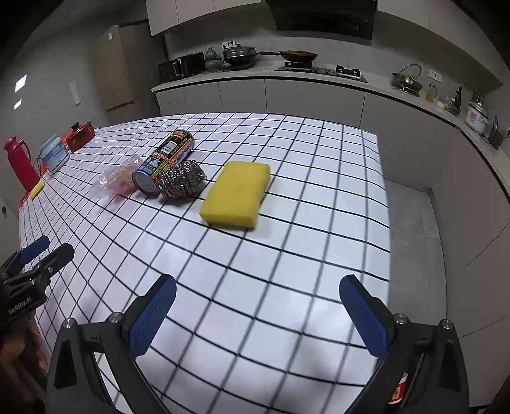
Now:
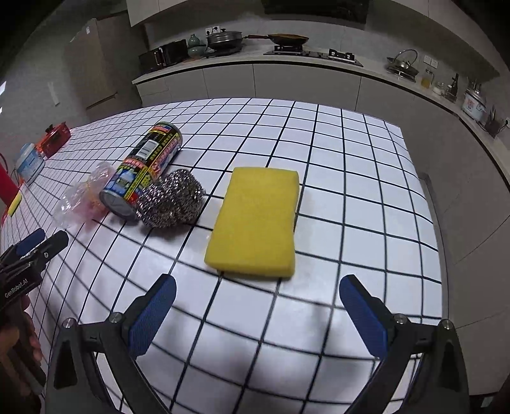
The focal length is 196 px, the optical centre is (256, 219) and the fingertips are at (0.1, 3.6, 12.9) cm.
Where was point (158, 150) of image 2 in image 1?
[176, 149]
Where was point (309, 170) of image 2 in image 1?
[283, 166]
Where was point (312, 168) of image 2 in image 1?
[285, 165]
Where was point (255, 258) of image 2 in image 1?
[229, 211]
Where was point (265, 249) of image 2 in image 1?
[236, 206]
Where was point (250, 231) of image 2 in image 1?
[229, 196]
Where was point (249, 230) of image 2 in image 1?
[228, 196]
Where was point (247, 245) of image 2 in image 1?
[225, 204]
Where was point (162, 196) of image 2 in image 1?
[177, 175]
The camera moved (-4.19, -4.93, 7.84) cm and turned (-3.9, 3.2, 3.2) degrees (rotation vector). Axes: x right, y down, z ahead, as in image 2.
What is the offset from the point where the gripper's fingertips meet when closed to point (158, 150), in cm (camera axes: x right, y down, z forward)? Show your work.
In image 1: (176, 149)
Lens distortion: too large to triangulate
Depth ≈ 20.2 cm
Right of the camera ≈ -11.7 cm
Down from the camera ≈ -8.2 cm
Offset = (right, down, depth) − fingertips = (-11.7, -8.2, 20.2) − (0.1, 3.6, 12.9) = (-11.8, -11.8, 7.3) cm
Between the fingers? no
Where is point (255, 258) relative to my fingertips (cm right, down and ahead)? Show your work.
In image 1: (229, 211)
Lens distortion: small
With the camera's turn undone = (229, 211) rotated by (3.9, -3.2, -3.2) degrees = (217, 199)
Shift in y = 199 − 258 = -59 px
Pixels from centre = 199 − 219 = -20 px
Depth = (focal length × move down − pixels from centre × move ahead) / shift = (196 × (-4.93) − (-20) × 7.84) / (-59) = (-966.28 − (-156.8)) / (-59) = -809.48 / (-59) = 13.7 cm
Right of the camera = (x − centre x) × depth / focal length = (255 − 256) × 13.7 / 196 = -0.1 cm
Down from the camera = (y − centre y) × depth / focal length = (258 − 219) × 13.7 / 196 = 2.7 cm
Offset = (right, down, depth) − fingertips = (-0.1, 2.7, 13.7) − (0.1, 3.6, 12.9) = (-0.2, -0.9, 0.8) cm
Between the fingers? maybe
